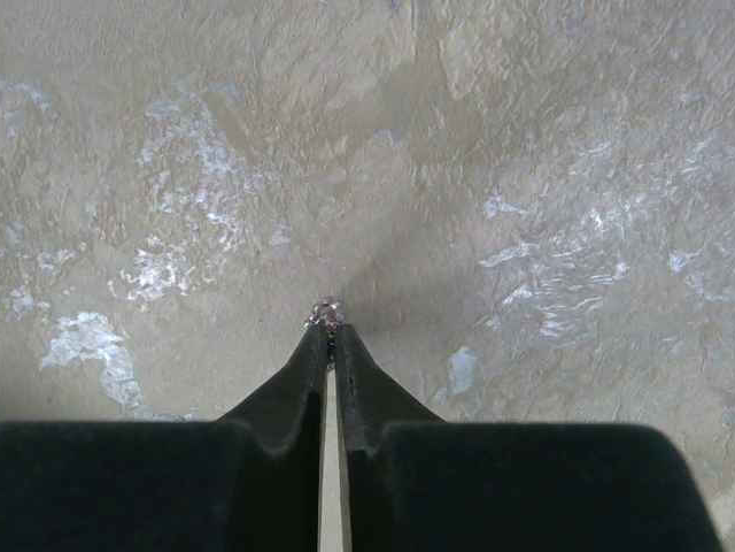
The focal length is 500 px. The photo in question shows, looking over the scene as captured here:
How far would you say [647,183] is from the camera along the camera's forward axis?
0.455ft

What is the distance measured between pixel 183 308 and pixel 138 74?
6.9 centimetres

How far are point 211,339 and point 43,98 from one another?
86mm

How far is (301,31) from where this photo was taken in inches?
5.10

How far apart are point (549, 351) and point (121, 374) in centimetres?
13.9

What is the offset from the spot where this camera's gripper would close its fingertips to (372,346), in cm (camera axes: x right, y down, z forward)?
(1.2, 0.4, 0.7)

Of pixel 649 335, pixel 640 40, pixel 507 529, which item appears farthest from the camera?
pixel 649 335

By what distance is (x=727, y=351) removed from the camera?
152 millimetres

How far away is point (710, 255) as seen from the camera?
144 millimetres

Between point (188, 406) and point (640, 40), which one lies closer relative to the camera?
point (640, 40)

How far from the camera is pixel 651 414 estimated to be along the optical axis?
0.524 feet

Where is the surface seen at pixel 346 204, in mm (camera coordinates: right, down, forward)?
(-6, -20, 143)

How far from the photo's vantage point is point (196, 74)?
0.13 m

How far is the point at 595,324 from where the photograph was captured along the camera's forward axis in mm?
151

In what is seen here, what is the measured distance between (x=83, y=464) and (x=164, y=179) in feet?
0.41

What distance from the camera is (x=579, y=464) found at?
3.3 centimetres

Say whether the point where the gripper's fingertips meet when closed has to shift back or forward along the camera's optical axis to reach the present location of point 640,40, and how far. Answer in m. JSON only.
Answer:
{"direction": "back", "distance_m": 0.021}

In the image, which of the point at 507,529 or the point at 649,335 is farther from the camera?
the point at 649,335

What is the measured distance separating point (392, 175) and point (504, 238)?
0.04 m

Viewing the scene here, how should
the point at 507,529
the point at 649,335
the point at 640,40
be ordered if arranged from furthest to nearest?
the point at 649,335
the point at 640,40
the point at 507,529

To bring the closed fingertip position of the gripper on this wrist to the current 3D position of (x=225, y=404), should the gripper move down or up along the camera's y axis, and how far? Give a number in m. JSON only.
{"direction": "down", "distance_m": 0.025}

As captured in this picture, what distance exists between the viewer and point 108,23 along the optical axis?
0.13 meters

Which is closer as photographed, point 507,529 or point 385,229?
point 507,529

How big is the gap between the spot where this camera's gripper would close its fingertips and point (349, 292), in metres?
0.01

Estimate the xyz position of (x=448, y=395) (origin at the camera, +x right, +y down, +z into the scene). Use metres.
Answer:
(0.025, 0.038, 0.160)

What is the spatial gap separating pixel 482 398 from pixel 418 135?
0.08m

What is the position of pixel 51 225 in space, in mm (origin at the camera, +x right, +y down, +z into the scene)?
(-98, -16, 148)
